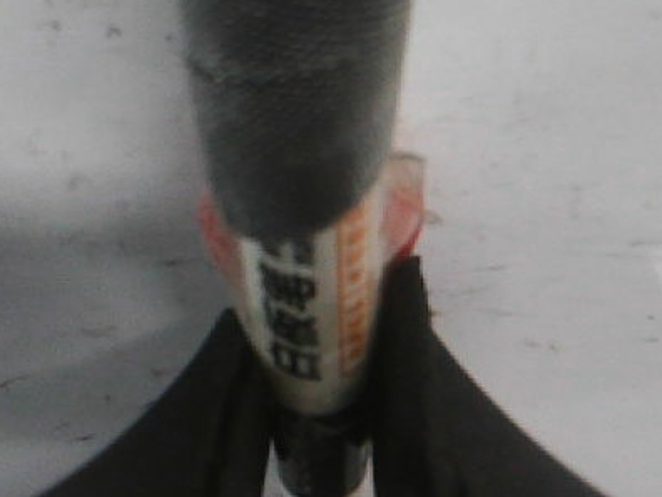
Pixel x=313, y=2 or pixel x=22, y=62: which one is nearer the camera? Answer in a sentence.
The nearer one is pixel x=313, y=2.

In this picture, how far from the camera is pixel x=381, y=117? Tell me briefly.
0.086 m, roughly.

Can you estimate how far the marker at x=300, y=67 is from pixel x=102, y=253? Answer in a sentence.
It's about 0.055 m.

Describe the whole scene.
Two dark gripper fingers come in from the bottom of the view, with a marker between them. The marker has a dark grey section at the top and a white label with black characters and orange print, and something clear and reddish shows behind it. The background is a pale grey surface with small dark marks and scuffs.

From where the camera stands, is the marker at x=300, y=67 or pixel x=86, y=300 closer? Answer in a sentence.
The marker at x=300, y=67 sits closer.

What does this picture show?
A close, blurry view of a marker with a white label between two dark gripper fingers, above a scuffed pale surface.

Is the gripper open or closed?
Closed around an object

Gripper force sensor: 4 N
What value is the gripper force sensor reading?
4 N

